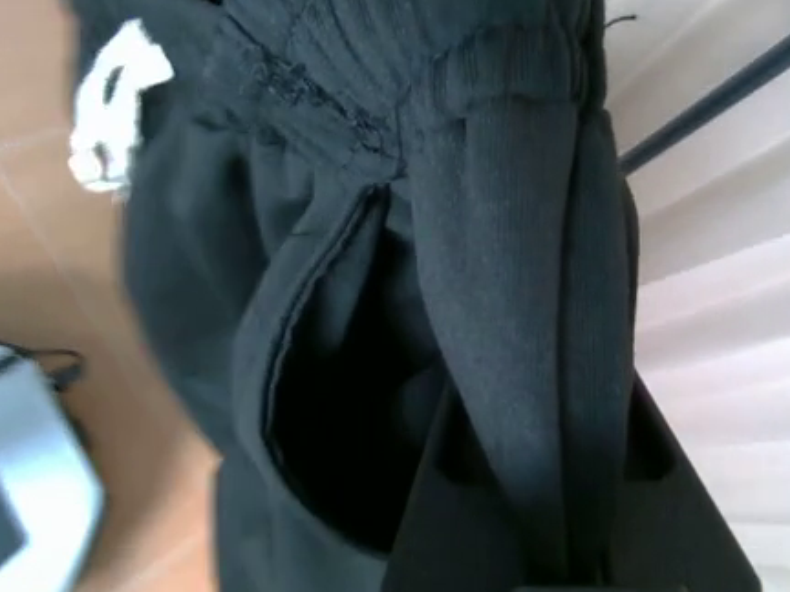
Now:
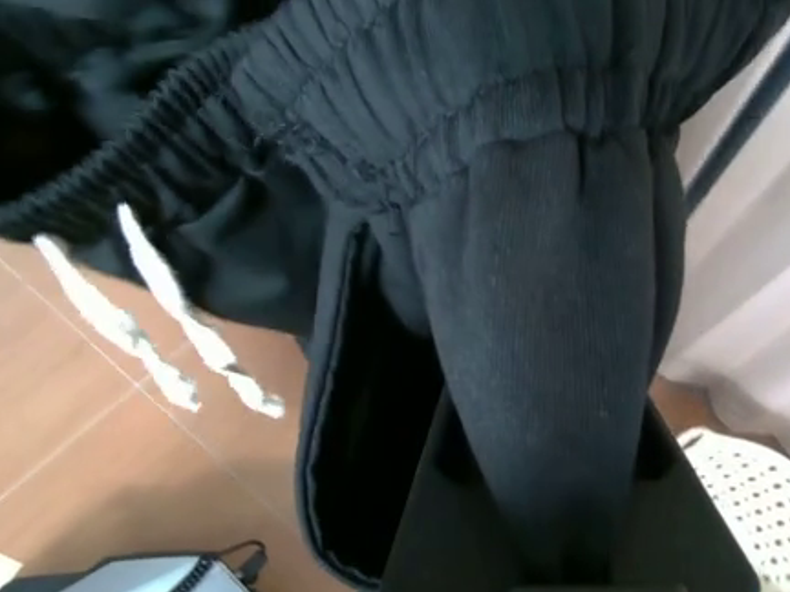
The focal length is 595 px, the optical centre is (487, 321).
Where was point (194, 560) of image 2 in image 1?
[2, 350]
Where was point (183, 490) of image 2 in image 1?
[8, 279]
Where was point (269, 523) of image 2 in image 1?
[94, 342]
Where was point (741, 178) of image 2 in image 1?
[655, 186]
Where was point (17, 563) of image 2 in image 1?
out of view
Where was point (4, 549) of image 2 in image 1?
out of view
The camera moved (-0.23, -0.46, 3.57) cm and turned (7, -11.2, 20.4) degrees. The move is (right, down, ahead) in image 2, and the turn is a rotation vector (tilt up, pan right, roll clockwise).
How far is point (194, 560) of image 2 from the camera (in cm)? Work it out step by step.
Same point in image 1: (2, 350)
Lens distortion: too large to triangulate
Depth by eye ≈ 85.8 cm
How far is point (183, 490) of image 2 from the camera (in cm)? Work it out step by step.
Same point in image 1: (8, 279)
Lens distortion: too large to triangulate
Depth by eye ≈ 115.8 cm
